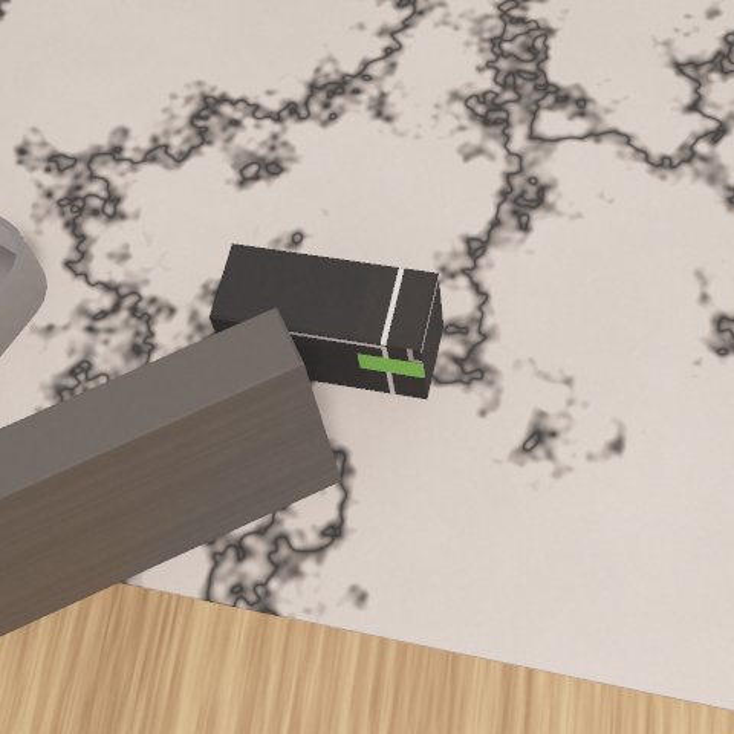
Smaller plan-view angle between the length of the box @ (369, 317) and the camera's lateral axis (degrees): 13°
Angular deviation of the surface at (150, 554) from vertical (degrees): 0°
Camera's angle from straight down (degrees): 27°
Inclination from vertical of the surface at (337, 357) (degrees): 0°
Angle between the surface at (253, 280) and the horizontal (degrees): 0°
